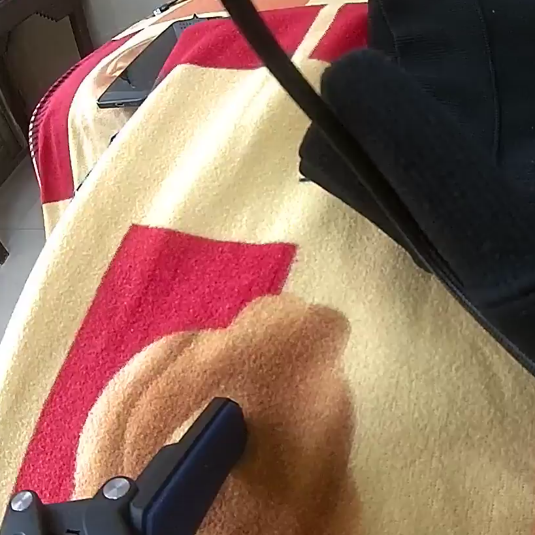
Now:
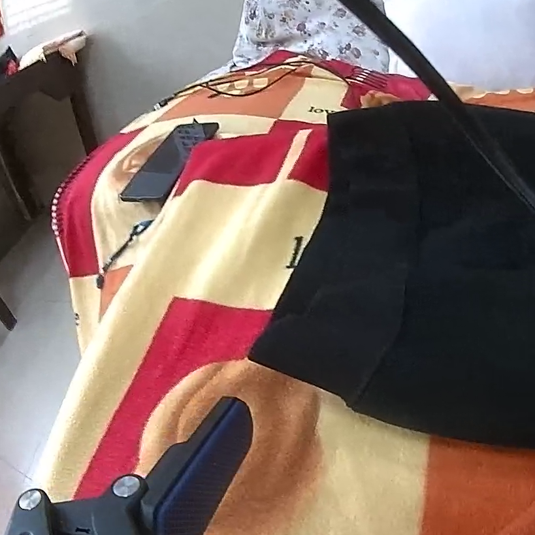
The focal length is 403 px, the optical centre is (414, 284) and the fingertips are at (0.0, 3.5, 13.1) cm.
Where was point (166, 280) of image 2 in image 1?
[124, 201]
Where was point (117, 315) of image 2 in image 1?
[53, 256]
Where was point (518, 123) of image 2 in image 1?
out of view
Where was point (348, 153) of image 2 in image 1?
[396, 29]
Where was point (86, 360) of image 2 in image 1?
[15, 323]
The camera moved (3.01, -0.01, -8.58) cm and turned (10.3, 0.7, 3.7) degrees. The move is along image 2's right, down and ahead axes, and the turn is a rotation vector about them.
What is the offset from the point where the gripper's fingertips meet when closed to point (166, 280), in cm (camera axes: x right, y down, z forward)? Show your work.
Same point in image 1: (124, 201)
Lens distortion: too large to triangulate
Depth by eye ~ 23.6 cm
Right of the camera ~ -16.8 cm
Down from the camera ~ -0.3 cm
Offset = (right, down, depth) - fingertips = (-16.8, -0.3, 23.6) - (0.0, 3.5, 13.1) = (-16.8, -3.8, 10.5) cm
Between the fingers? no
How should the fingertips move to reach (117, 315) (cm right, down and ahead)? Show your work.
Same point in image 1: (53, 256)
Lens distortion: too large to triangulate
Depth by eye ~ 21.1 cm
Right of the camera ~ -19.5 cm
Down from the camera ~ 2.0 cm
Offset = (right, down, depth) - fingertips = (-19.5, 2.0, 21.1) - (0.0, 3.5, 13.1) = (-19.5, -1.5, 8.0) cm
Between the fingers? no
